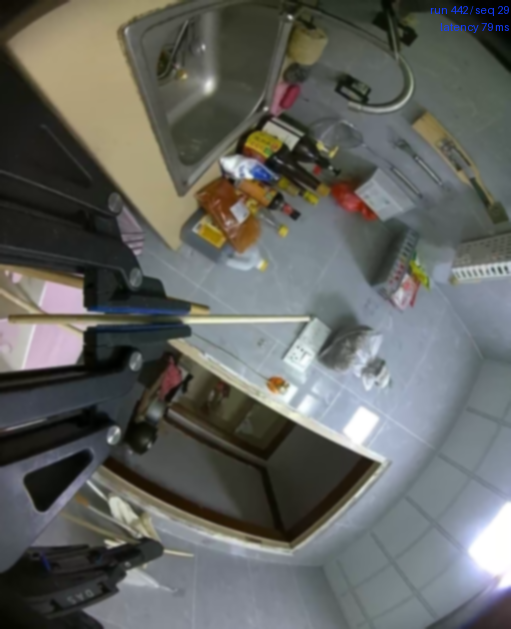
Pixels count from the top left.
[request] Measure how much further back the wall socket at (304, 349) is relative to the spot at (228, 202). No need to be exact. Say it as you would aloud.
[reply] eighteen centimetres
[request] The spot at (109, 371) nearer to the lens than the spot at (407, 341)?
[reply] yes
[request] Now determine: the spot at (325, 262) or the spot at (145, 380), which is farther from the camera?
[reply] the spot at (145, 380)
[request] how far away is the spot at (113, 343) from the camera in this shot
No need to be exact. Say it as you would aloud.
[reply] seven centimetres
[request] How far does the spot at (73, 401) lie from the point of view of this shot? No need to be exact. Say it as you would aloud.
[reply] five centimetres
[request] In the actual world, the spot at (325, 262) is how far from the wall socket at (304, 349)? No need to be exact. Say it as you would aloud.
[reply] twenty-nine centimetres
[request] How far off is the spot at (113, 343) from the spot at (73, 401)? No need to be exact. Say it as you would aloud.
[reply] three centimetres
